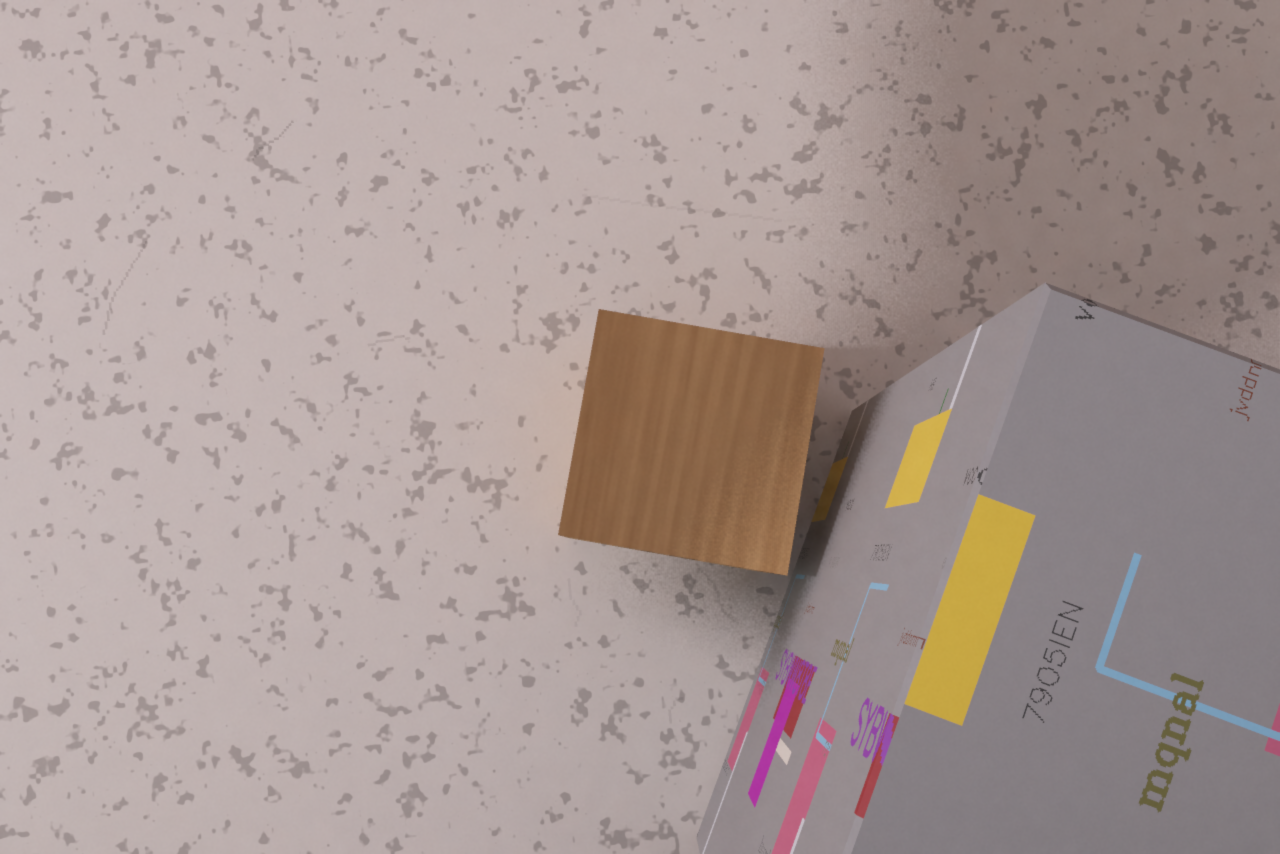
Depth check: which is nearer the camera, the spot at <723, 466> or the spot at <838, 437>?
The spot at <723, 466>
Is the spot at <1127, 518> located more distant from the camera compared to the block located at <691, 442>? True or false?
False
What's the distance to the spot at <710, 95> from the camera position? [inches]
13.0 inches
